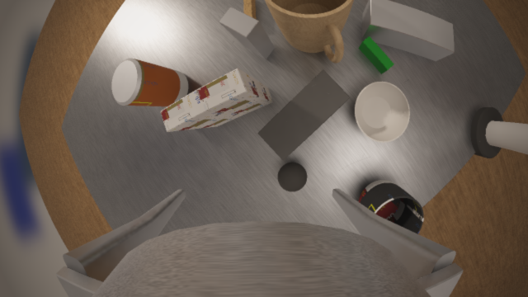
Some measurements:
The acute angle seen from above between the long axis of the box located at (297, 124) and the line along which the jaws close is 44°.
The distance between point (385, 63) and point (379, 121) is 3.3 inches.
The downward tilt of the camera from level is 75°.
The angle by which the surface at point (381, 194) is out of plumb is 1°.
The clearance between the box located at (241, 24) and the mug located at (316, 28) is 0.7 inches.
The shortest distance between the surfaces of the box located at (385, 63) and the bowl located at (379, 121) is 0.7 inches.
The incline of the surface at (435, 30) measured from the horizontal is 0°.
